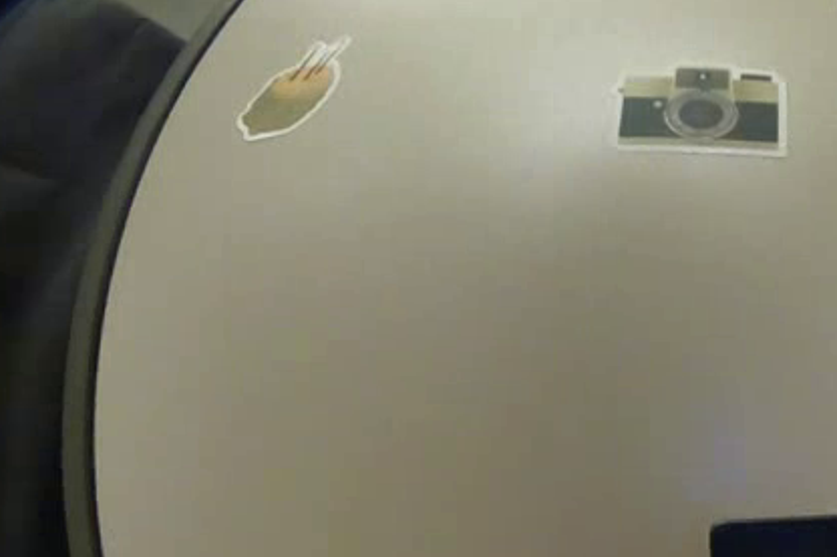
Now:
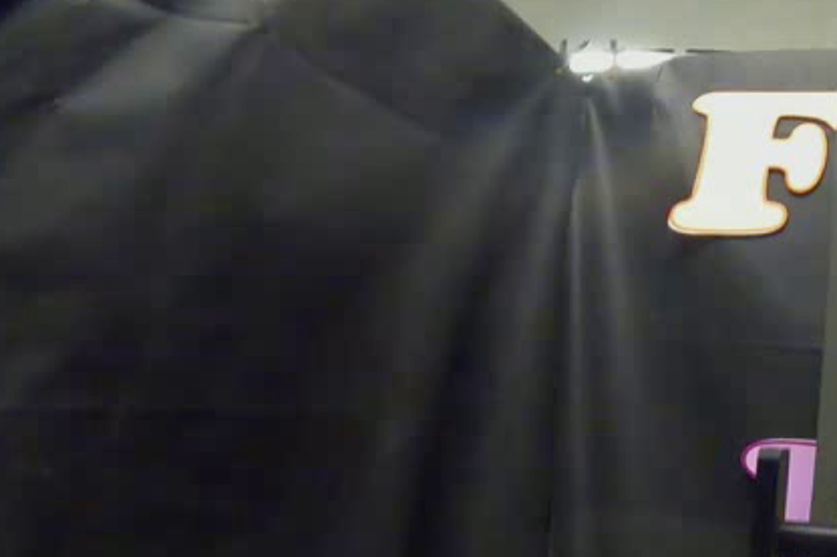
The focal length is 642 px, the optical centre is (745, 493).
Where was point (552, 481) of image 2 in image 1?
hidden
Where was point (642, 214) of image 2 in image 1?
hidden
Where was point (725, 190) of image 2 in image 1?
hidden
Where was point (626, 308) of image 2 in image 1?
hidden
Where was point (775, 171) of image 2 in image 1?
hidden
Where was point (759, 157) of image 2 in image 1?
hidden
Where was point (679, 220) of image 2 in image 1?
hidden
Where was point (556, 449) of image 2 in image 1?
hidden
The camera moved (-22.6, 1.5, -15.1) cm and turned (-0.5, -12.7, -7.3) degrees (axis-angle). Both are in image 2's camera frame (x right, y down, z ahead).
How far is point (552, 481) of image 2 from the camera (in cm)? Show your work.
In image 1: hidden, so can't triangulate
Depth ≈ 86.6 cm
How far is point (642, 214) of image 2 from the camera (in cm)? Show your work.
In image 1: hidden, so can't triangulate
Depth ≈ 85.8 cm
